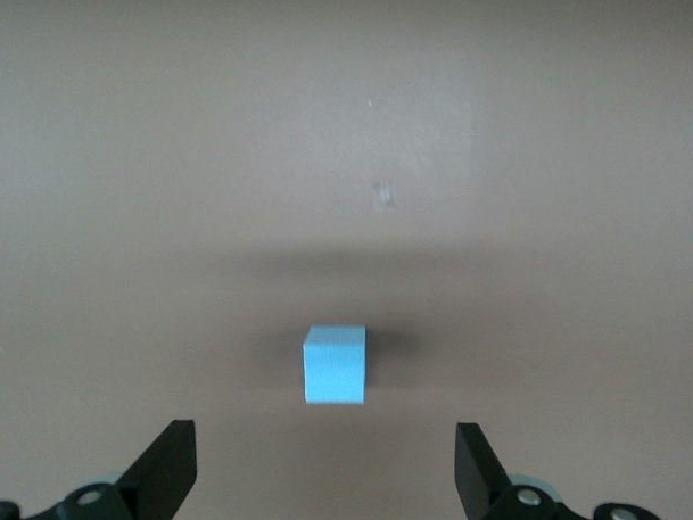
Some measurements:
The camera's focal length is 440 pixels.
Work out which of the block located at [335, 366] and the point at [288, 500] is closer to the camera. Tell me briefly.

Closer: the block located at [335, 366]

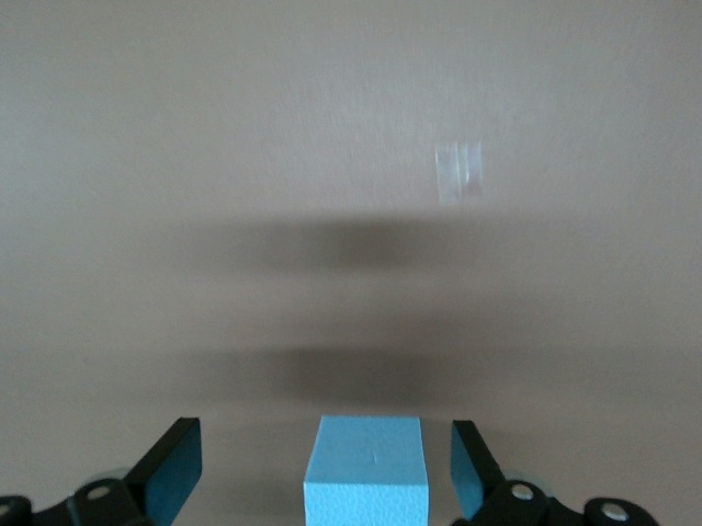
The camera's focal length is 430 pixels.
Work out which of the blue block located at [365, 468] and the point at [448, 460] is closer to the camera. Tell me briefly.

Closer: the blue block located at [365, 468]

